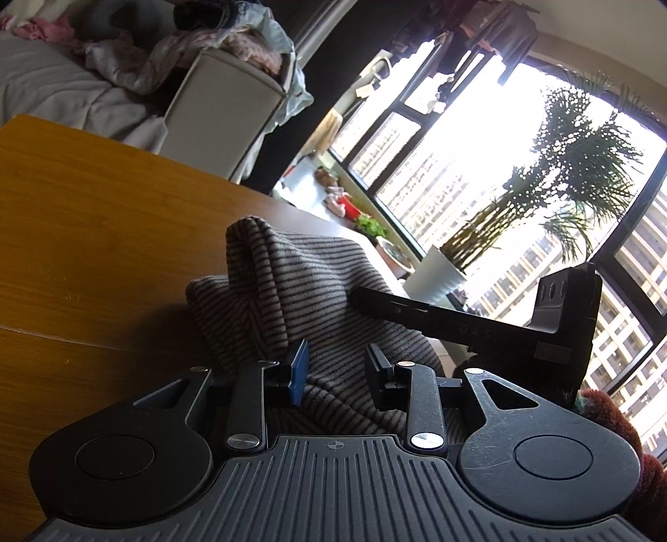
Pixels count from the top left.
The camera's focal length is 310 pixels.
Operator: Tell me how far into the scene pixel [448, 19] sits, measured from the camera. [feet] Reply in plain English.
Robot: 5.0 feet, roughly.
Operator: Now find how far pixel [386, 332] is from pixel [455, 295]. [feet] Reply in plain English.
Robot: I get 6.7 feet.
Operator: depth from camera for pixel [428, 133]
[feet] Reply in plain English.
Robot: I'd estimate 8.8 feet.
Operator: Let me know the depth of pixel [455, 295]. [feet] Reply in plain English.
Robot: The depth is 6.8 feet.
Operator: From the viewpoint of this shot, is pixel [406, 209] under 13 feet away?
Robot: yep
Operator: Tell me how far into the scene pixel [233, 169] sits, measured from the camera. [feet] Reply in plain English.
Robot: It's roughly 2.4 feet from the lens.
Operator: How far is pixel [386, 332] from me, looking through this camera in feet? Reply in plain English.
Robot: Its depth is about 0.6 feet.
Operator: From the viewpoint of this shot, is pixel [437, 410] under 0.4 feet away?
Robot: yep
